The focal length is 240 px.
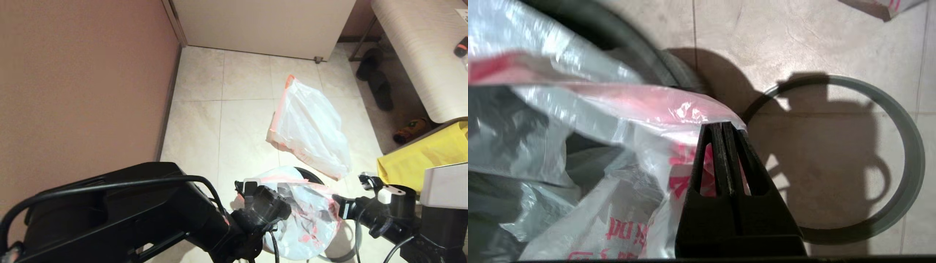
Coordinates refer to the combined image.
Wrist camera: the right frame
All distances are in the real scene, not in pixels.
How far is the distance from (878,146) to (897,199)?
80 millimetres

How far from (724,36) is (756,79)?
8.4 cm

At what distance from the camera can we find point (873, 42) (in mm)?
300

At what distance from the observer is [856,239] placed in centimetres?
35.4

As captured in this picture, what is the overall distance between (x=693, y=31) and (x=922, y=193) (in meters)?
0.404

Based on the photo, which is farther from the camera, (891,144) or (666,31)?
(666,31)

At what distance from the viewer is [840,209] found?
35.6cm

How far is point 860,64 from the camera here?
0.310 meters

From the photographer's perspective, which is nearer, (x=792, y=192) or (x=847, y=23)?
(x=847, y=23)

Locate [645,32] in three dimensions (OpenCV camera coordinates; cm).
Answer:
(-9.9, -17.3, 40.6)

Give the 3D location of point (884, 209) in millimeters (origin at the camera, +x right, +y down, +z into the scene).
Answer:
(262, 112, 334)

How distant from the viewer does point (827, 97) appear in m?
0.332

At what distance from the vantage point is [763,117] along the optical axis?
37.0 cm

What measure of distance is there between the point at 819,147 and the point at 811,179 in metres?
0.053

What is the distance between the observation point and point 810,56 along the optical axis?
0.330 meters

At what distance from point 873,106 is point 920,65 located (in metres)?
0.068

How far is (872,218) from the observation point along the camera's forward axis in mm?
342

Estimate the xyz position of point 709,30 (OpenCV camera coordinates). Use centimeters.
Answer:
(1.2, -16.1, 37.0)

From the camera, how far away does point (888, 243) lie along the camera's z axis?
0.342m

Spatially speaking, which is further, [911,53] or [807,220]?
[807,220]

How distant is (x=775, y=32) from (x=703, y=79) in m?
0.129
